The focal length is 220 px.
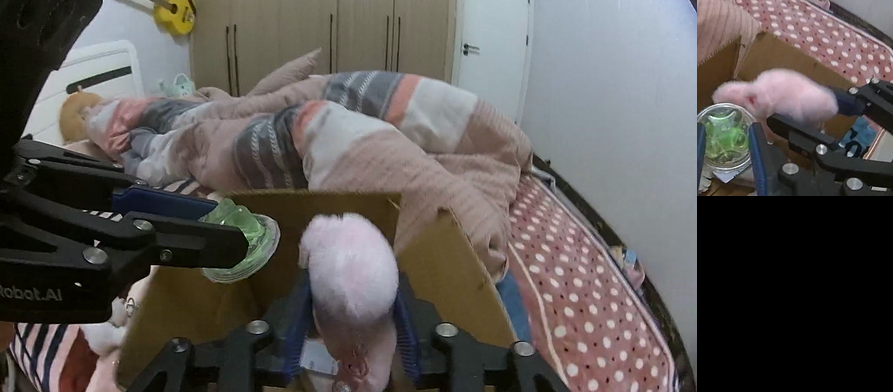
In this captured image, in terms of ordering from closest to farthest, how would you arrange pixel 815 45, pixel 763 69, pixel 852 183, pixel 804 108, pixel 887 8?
pixel 852 183
pixel 804 108
pixel 763 69
pixel 815 45
pixel 887 8

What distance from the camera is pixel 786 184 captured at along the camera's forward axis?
8.2 cm

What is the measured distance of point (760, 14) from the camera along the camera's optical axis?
1.837 ft

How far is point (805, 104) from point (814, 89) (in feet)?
0.045

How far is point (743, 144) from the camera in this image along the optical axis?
125 millimetres

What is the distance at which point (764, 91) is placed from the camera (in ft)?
0.499

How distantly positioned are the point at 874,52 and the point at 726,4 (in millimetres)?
437

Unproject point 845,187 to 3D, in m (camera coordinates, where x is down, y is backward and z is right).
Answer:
(0.036, -0.082, 0.023)

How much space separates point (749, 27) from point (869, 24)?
1745mm

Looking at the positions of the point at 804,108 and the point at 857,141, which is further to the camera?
the point at 857,141

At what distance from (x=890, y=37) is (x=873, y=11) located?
27.2cm

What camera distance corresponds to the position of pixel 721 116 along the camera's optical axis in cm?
12.7

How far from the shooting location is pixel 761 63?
0.792 ft

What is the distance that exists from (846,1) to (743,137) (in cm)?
194.5

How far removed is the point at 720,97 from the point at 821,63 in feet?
0.382

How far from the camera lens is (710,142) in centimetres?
12.2

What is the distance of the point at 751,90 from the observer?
0.155 metres

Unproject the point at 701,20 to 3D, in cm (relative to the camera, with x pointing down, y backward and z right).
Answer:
(-11.5, -28.0, -13.6)

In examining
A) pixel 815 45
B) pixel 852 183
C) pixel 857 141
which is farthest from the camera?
pixel 815 45

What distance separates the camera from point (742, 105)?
0.519 feet

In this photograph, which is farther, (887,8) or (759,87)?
(887,8)

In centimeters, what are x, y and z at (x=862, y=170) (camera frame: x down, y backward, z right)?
(4.3, -11.9, 4.2)

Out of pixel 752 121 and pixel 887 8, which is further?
pixel 887 8
